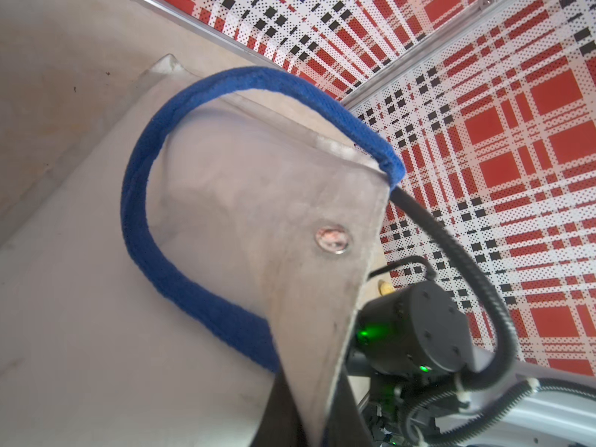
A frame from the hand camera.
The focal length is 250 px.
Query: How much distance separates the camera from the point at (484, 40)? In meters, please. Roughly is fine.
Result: Around 0.62 meters.
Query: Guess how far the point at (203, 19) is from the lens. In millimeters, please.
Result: 502 millimeters, roughly.
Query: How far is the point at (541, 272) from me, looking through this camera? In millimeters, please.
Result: 586 millimeters or so.
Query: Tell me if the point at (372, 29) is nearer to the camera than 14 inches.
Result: no
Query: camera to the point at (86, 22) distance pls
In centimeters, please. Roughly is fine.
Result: The point at (86, 22) sits about 34 centimeters away.
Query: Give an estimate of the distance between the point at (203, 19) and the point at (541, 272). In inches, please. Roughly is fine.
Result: They're about 37 inches apart.
